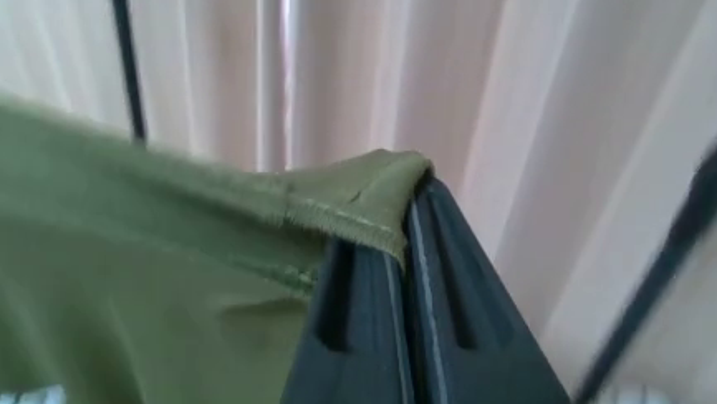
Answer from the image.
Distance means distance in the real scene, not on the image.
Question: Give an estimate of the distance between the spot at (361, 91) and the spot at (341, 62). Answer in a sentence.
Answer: My estimate is 5.2 cm.

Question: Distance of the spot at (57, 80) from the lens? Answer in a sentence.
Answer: The camera is 107.6 cm from the spot at (57, 80).

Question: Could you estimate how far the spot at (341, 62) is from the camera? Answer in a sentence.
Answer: It's roughly 70.4 cm from the lens.

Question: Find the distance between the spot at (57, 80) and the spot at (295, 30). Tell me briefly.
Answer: 63.1 cm or so.

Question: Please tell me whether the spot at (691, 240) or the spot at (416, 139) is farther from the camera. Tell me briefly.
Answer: The spot at (416, 139).

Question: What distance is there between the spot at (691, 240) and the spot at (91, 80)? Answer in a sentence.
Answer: It's about 102.6 cm.

